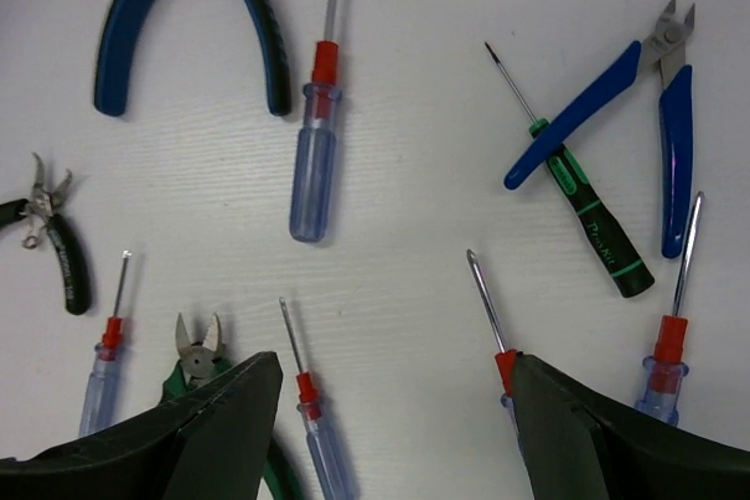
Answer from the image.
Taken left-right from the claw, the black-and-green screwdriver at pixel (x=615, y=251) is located 10.5 cm to the right.
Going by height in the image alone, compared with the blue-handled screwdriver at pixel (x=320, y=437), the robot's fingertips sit higher.
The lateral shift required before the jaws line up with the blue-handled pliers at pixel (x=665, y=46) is 12.7 cm to the right.
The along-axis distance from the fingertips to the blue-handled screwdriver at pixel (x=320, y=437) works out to 3.6 cm.
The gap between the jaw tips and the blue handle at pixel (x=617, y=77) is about 17.9 cm.
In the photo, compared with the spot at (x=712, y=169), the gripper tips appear lower.
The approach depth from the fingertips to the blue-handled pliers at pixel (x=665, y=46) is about 15.6 cm.
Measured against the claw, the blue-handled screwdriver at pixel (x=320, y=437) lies left.
